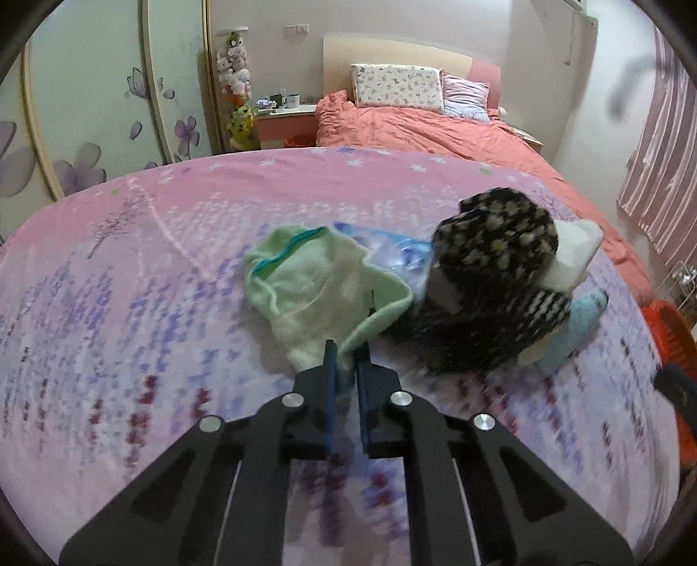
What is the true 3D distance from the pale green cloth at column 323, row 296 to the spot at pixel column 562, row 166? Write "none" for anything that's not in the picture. It comes to 343.0 centimeters.
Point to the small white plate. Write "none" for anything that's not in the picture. none
